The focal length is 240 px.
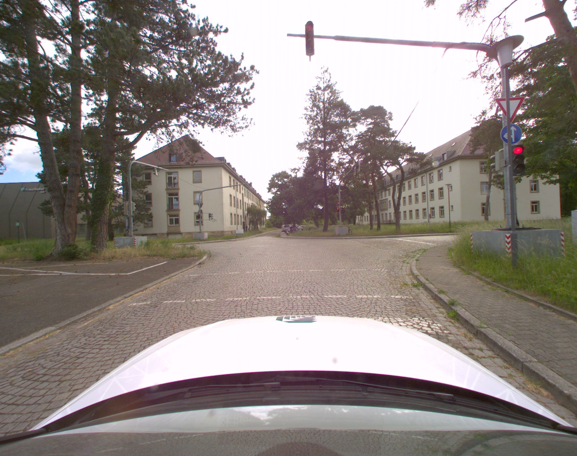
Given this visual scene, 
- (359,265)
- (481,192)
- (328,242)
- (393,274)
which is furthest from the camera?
(481,192)

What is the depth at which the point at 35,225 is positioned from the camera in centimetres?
4058

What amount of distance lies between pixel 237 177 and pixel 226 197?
29.4 ft

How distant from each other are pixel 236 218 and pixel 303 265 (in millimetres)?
42084

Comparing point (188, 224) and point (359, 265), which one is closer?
point (359, 265)

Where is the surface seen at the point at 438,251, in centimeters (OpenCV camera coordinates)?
(754, 115, 1203)

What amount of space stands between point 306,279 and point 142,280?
532 cm

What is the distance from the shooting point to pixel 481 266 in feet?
20.6

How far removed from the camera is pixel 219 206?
4022 centimetres

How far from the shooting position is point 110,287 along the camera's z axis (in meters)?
6.89

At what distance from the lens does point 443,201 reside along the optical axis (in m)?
44.9

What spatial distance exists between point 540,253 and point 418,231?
23.8 m

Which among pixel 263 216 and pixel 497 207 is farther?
pixel 263 216

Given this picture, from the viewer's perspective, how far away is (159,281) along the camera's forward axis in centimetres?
760

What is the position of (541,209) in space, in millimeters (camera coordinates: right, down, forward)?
(42442, -3003, 39797)

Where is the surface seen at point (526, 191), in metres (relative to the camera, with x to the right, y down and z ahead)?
(39.93, -6.05, 39.84)

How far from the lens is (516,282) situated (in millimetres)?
4792

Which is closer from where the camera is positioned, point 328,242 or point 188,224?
point 328,242

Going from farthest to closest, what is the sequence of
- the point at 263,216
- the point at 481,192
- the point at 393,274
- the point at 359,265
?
the point at 263,216
the point at 481,192
the point at 359,265
the point at 393,274

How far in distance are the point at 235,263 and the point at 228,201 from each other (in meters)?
34.9

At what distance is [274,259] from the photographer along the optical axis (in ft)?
36.9

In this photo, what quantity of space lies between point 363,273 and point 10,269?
45.4 ft

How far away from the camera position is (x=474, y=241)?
7.43 meters
